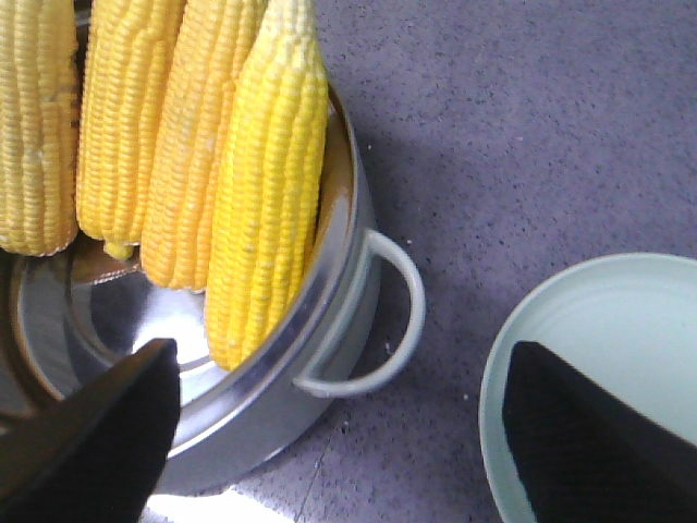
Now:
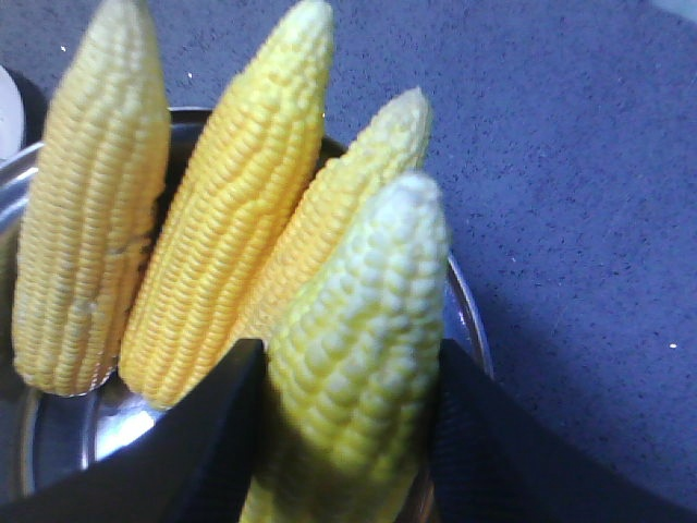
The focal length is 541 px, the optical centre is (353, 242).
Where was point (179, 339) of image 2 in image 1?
[117, 170]
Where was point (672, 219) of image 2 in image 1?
[521, 51]
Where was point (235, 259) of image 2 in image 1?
[144, 86]
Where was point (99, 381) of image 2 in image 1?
[64, 241]
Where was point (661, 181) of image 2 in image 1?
[509, 24]
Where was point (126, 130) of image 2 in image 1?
out of view
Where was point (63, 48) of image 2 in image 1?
out of view
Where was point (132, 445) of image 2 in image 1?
on the gripper
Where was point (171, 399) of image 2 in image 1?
[126, 231]
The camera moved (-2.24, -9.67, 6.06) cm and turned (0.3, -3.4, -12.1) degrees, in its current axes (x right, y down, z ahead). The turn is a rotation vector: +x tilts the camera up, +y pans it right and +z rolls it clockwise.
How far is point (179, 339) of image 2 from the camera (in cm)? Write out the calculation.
Match in image 1: (117, 170)
Lens distortion: small
Without the rotation = (117, 170) rotated by (-0.3, 3.4, 12.1) degrees = (174, 131)
Parallax in y = 131 - 339 = -208 px
Pixels from centre = 131 - 242 = -111 px
Depth = (focal length * move down - pixels from centre * move ahead) / parallax = (541 * (-9.67) - (-111) * 6.06) / (-208) = (-5231.47 - (-672.66)) / (-208) = -4558.81 / (-208) = 21.9 cm
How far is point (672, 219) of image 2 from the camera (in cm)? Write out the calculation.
Match in image 1: (521, 51)
Lens distortion: small
Without the rotation = (521, 51) rotated by (-0.3, 3.4, 12.1) degrees = (594, 94)
Parallax in y = 94 - 219 = -125 px
Pixels from centre = 94 - 242 = -148 px
Depth = (focal length * move down - pixels from centre * move ahead) / parallax = (541 * (-9.67) - (-148) * 6.06) / (-125) = (-5231.47 - (-896.88)) / (-125) = -4334.59 / (-125) = 34.7 cm
